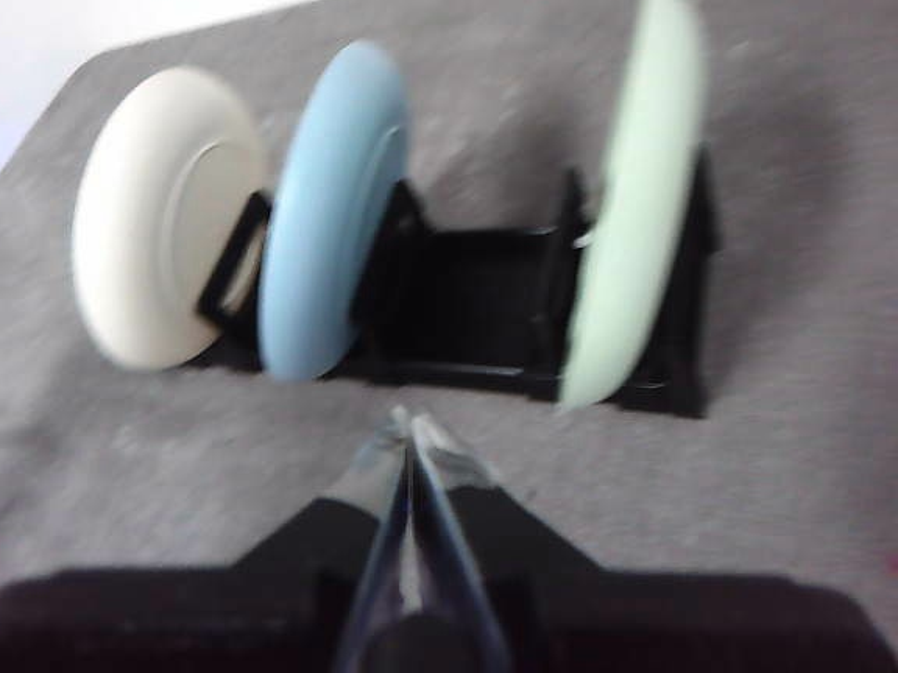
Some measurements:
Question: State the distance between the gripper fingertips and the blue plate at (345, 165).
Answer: About 209 mm.

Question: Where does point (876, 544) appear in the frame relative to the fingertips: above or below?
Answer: Below.

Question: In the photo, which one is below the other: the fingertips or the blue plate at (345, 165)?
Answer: The fingertips.

